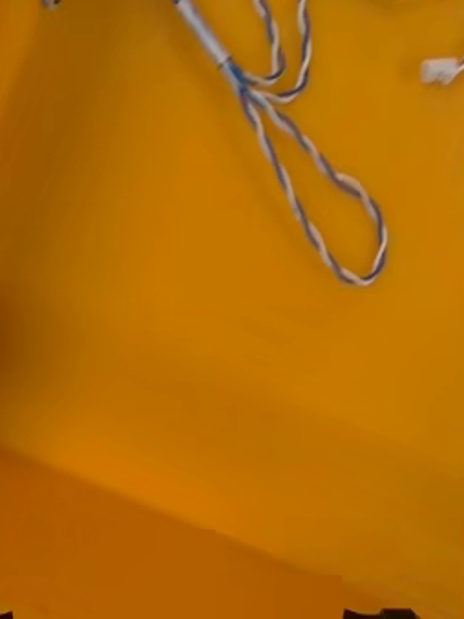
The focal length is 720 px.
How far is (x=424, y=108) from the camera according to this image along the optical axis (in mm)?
199

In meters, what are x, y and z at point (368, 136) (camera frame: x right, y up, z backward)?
(0.037, 0.048, -0.200)

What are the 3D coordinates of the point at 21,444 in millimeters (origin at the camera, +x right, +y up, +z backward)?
(-66, -42, -222)

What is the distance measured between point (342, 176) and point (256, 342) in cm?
5.4

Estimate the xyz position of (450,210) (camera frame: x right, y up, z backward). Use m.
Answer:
(0.061, 0.028, -0.206)

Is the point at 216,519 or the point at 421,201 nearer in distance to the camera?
the point at 421,201

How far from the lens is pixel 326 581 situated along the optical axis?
0.23 m

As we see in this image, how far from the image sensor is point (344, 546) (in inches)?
9.09

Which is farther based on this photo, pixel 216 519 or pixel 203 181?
pixel 216 519

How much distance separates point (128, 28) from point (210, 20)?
0.02 meters

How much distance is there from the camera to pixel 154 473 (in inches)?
8.84

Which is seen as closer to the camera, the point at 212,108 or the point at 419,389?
the point at 212,108

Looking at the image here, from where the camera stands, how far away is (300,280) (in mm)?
210

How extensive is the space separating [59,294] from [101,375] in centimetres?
2.7

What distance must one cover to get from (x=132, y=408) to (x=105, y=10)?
0.378 feet

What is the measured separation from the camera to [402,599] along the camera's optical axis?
236mm

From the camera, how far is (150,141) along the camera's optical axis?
200 mm

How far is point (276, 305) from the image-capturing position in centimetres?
21.2

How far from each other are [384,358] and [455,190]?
5.2 cm

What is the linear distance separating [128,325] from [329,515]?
0.282 ft

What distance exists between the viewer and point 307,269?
0.21 metres
